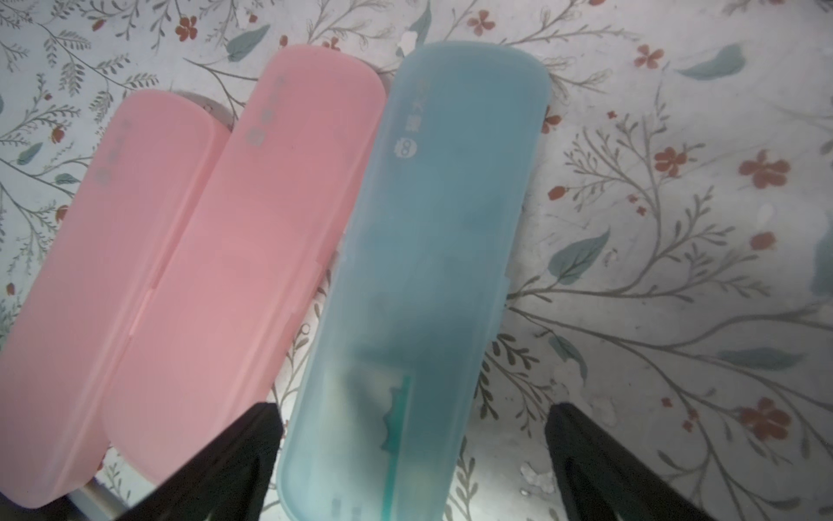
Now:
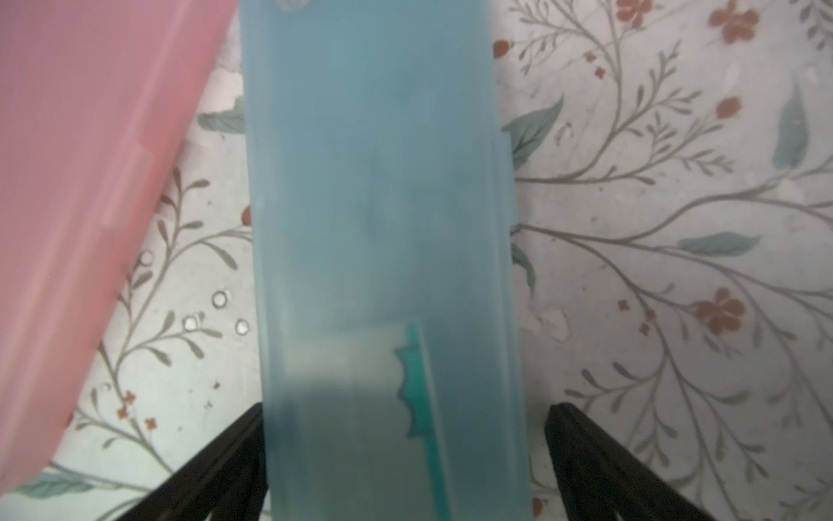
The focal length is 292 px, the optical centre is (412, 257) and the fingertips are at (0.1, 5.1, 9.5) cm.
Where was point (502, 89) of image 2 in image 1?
[559, 222]
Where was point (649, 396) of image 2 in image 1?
[695, 487]
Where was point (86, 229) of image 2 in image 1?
[282, 315]
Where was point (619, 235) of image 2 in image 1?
[661, 343]
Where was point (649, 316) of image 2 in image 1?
[692, 415]
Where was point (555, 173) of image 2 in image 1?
[604, 288]
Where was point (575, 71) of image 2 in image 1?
[620, 209]
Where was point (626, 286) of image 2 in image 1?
[669, 386]
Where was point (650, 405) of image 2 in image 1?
[695, 496]
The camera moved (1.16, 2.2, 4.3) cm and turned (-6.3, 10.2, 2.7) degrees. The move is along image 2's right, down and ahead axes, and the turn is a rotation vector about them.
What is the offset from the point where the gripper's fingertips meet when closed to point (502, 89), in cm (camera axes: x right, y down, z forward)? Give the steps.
Same point in image 1: (559, 222)
Lens distortion: small, but non-square pixels can throw off triangulation
Estimated depth ≈ 10.5 cm
Right of the camera ≈ 3.2 cm
Down from the camera ≈ -5.6 cm
From the fingertips = (right, down, depth) - fingertips = (3.2, -5.6, 10.5) - (0.1, 5.1, 9.5) = (3.1, -10.7, 1.0) cm
If I closed now, would that point be between the fingertips? no
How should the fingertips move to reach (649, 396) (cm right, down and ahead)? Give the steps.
Same point in image 1: (695, 487)
Lens distortion: small
Without the rotation = (695, 487) rotated by (6.3, -10.2, -2.7) degrees = (602, 404)
Shift in x = 602 - 649 = -47 px
Pixels from centre = 602 - 412 = 190 px
Depth = (focal length · move right - pixels from centre · move ahead) / shift = (292 · 1.16 - 190 · 4.3) / (-47) = (338.72 - 817) / (-47) = -478.28 / (-47) = 10.2 cm
Right of the camera ≈ 8.3 cm
Down from the camera ≈ 4.5 cm
From the fingertips = (right, down, depth) - fingertips = (8.3, 4.5, 10.2) - (0.1, 5.1, 9.5) = (8.2, -0.6, 0.7) cm
If I closed now, would that point be between the fingertips? no
